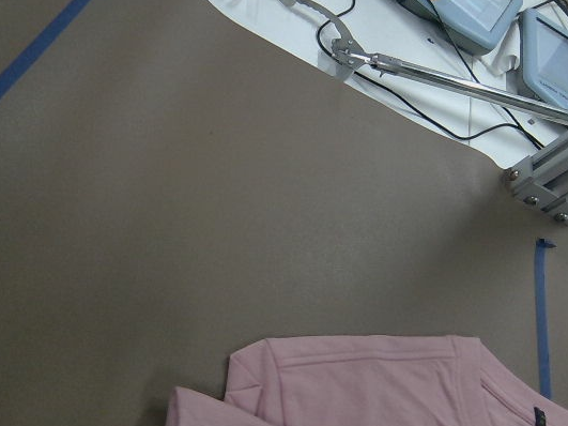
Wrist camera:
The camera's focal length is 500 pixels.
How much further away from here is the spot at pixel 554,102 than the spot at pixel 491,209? 0.306 m
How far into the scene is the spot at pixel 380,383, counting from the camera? 0.289 m
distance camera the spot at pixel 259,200 0.318 m
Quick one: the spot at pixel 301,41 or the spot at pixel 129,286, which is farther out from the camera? The spot at pixel 301,41
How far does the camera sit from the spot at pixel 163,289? 0.263 m
